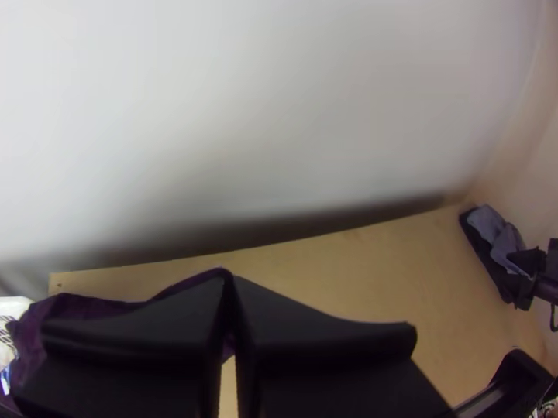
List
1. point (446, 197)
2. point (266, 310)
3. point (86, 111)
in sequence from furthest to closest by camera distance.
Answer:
point (446, 197)
point (86, 111)
point (266, 310)

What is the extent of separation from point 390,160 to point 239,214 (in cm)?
39.7

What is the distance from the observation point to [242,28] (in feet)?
1.004

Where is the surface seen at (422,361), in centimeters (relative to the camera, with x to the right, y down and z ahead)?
(28.3, 27.2, 38.6)

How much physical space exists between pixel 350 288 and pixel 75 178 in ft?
1.757

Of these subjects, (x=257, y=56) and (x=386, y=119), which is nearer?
(x=257, y=56)

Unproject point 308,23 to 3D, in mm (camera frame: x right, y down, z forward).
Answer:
(57, -273, 328)

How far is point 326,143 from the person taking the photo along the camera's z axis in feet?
1.687

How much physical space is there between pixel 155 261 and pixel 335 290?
1.396 feet

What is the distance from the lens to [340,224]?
0.756 meters

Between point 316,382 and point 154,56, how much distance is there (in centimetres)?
38.4

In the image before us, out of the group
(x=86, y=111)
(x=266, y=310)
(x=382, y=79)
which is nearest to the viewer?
(x=266, y=310)

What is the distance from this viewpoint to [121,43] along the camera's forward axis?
0.256 metres

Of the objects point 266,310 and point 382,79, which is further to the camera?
point 382,79

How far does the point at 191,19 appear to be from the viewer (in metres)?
0.272

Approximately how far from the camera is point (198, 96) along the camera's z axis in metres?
0.358

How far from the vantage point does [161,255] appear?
588mm

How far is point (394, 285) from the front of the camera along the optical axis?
19.34 inches

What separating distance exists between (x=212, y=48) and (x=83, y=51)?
0.595ft

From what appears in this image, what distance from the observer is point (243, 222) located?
0.600 meters

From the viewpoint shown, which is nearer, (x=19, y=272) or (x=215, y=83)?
(x=215, y=83)

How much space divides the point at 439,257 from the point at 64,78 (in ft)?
2.674

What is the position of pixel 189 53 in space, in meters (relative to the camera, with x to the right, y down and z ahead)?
(-0.112, -0.215, 0.307)
